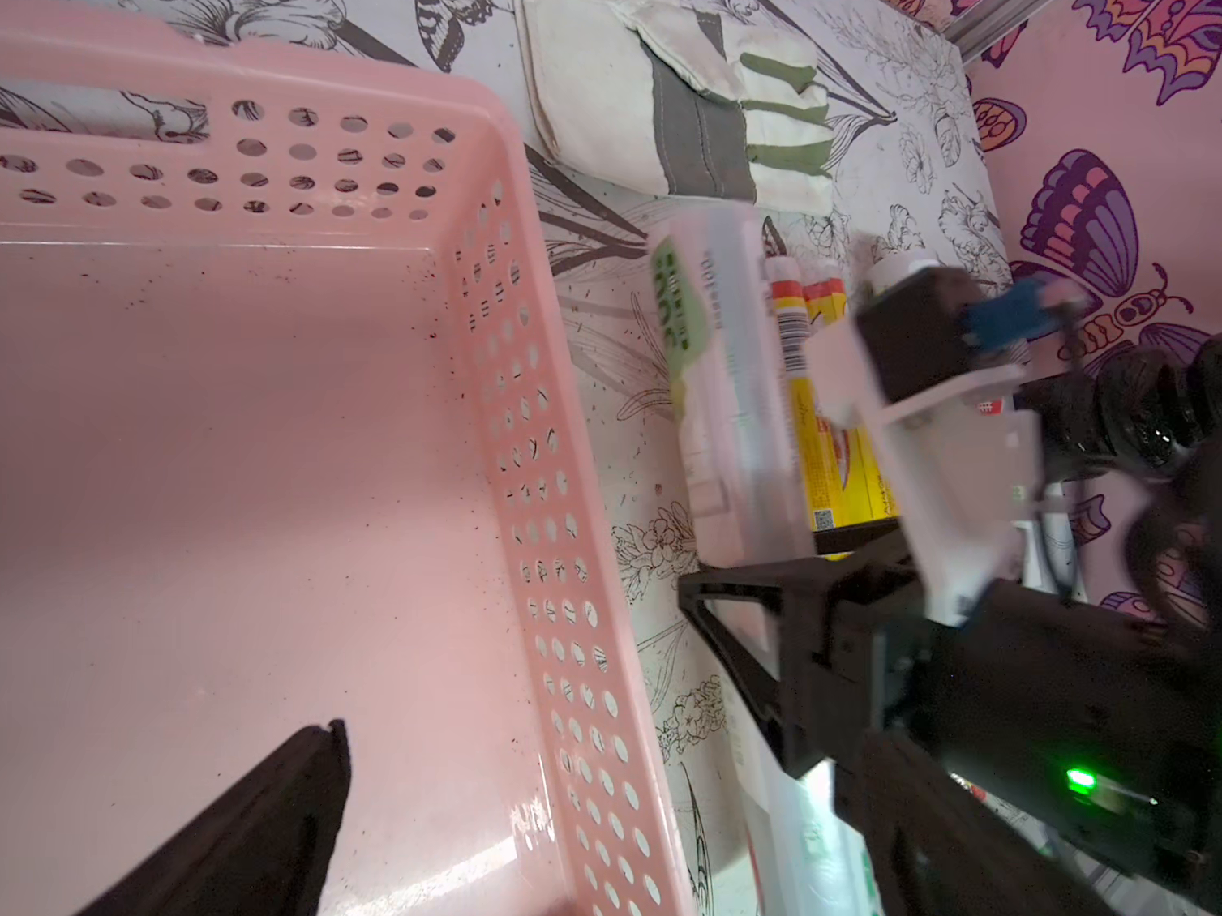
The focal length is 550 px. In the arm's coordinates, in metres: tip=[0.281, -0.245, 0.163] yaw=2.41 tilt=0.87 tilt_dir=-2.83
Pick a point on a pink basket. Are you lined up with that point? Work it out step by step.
Pink basket: at (227, 483)
Where the gripper would land if lowered straight down: (418, 672)
Error right in the image ≈ -0.072 m
Error up in the image ≈ 0.064 m
Image right, in the arm's axes = (cos(yaw), sin(yaw)) = (cos(2.41), sin(2.41)) = (-0.744, 0.668)
Image up, in the arm's axes = (-sin(yaw), cos(yaw)) = (-0.668, -0.744)
Move = error right · image right + error up · image up = -0.072 · (-0.744, 0.668) + 0.064 · (-0.668, -0.744) = (0.011, -0.096) m
Target = tip + move = (0.281, -0.245) + (0.011, -0.096) = (0.292, -0.341) m
Length of the move = √(0.011² + (-0.096)²) = 0.097 m
Lined up (within 0.02 m)? 0.097 ≥ 0.02, so no
